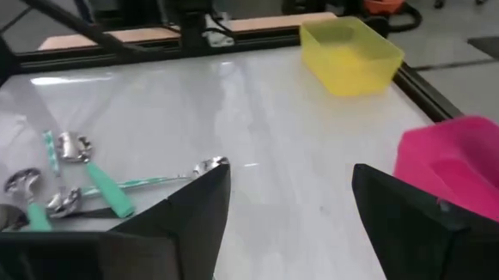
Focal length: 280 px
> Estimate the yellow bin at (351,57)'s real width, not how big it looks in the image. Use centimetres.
17.9 centimeters
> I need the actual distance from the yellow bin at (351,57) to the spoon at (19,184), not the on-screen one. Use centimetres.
57.4 centimeters
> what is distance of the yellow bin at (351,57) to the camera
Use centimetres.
57.1 centimeters
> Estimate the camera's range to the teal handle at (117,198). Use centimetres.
30.5 centimeters
